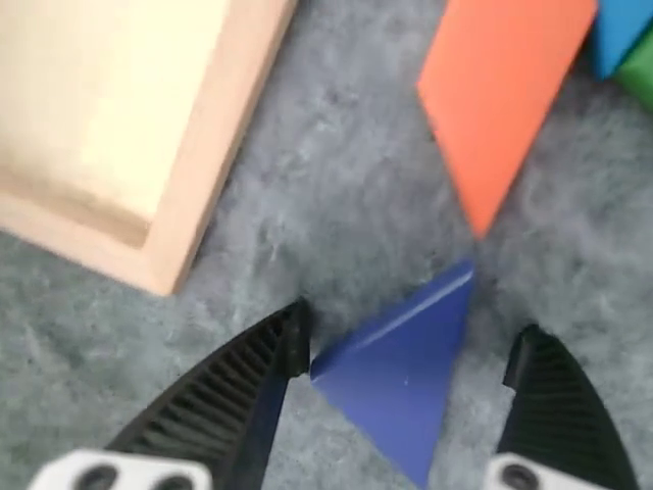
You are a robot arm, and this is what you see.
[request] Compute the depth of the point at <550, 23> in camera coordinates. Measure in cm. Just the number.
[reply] 8.3
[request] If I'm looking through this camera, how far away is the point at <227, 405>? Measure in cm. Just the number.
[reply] 8.8
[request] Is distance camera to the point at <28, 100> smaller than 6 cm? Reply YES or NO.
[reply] NO
